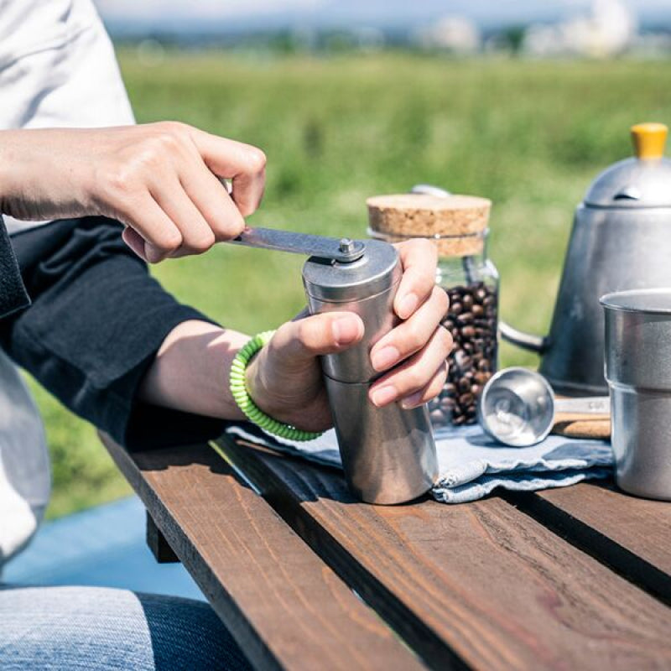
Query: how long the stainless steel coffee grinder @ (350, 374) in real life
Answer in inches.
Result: Approx. 5.9 in.
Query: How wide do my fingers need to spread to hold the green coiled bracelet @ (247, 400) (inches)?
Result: Approx. 2.4 in.
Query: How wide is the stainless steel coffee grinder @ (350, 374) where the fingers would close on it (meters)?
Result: Approx. 0.048 m.
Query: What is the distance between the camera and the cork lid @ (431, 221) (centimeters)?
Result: Approx. 100.9 cm.
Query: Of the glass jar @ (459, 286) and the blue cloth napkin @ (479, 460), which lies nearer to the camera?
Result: The blue cloth napkin.
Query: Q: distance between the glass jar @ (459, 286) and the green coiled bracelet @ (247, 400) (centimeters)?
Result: Approx. 18.2 cm.
